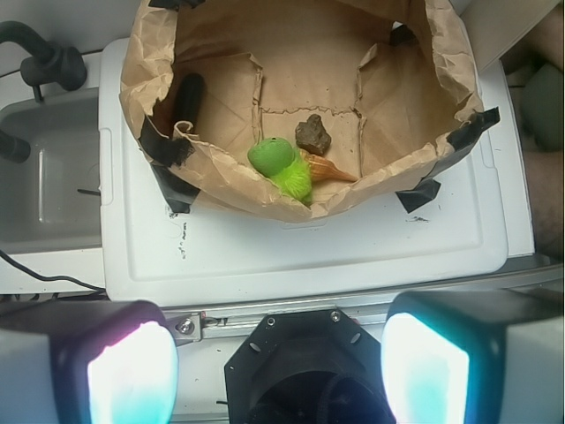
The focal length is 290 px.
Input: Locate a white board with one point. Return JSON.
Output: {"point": [310, 246]}
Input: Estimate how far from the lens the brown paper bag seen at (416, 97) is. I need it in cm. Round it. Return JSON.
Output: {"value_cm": 30}
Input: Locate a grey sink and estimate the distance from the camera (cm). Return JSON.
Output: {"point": [48, 177], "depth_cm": 33}
